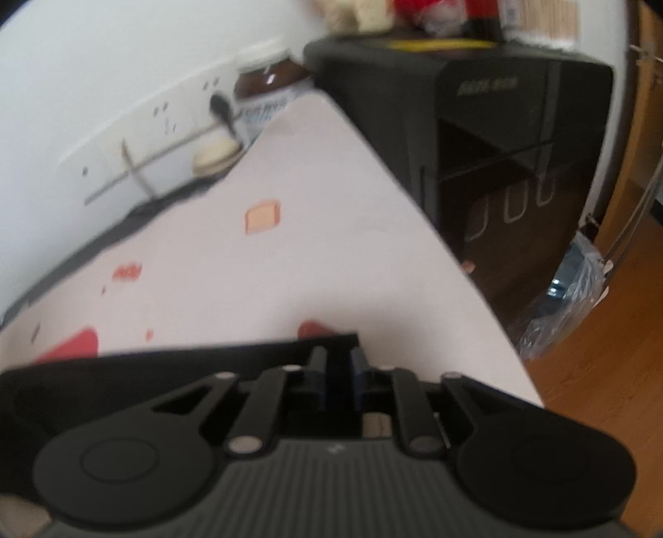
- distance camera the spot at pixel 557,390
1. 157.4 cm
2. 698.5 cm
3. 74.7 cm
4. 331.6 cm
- 3
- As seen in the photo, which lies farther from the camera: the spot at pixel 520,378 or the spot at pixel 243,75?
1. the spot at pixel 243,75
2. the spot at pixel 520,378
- 1
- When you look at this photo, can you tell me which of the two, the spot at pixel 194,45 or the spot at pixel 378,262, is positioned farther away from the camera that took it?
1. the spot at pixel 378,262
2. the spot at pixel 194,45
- 2
